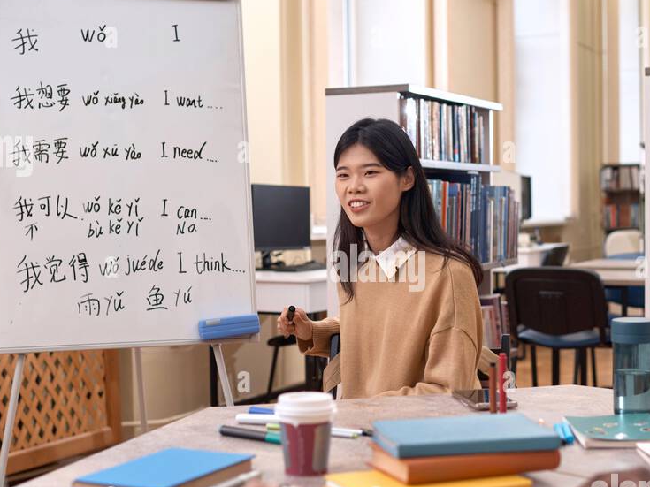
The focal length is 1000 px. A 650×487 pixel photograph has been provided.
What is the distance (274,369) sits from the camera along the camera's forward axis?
5465 millimetres

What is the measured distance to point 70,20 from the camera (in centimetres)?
279

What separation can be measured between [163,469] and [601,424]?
0.74 metres

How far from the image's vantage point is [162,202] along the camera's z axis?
282 centimetres

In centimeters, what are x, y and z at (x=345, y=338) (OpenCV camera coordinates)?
(6, 26, 275)

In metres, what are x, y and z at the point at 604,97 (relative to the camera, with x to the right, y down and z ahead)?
(3.09, -1.61, 11.01)

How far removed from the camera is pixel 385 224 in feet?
9.16

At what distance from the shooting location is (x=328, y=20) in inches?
254

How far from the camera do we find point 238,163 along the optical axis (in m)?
2.90

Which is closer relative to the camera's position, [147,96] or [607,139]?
[147,96]

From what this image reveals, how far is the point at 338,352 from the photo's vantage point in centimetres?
279

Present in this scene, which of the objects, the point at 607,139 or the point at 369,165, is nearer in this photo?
the point at 369,165

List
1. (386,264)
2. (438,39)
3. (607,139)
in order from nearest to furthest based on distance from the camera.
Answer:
(386,264) → (438,39) → (607,139)

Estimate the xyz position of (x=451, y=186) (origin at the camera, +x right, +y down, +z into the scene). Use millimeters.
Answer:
(544, -242, 4288)

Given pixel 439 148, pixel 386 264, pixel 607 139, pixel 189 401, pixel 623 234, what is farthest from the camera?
pixel 607 139

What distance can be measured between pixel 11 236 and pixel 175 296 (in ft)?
1.52

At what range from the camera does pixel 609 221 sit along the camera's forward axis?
36.1 feet

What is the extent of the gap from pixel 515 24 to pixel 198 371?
5705 millimetres

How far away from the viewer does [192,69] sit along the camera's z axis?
290cm

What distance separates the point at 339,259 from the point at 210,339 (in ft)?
1.45

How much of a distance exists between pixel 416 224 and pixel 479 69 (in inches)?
231

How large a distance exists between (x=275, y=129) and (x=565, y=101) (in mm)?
4798

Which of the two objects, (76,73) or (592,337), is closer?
(76,73)
